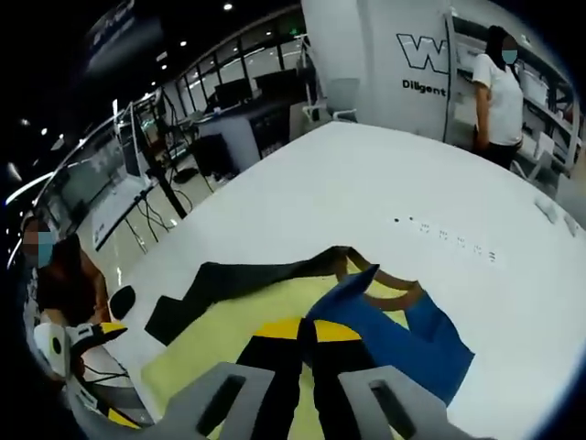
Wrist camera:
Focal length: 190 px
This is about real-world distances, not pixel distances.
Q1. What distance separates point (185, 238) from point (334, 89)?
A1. 208.6cm

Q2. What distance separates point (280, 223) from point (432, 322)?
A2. 32.7cm

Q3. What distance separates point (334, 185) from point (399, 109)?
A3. 219.1cm

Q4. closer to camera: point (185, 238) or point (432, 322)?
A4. point (432, 322)

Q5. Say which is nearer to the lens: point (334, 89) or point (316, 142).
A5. point (316, 142)

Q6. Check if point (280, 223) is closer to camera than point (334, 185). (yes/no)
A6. yes

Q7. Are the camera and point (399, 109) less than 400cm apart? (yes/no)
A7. yes

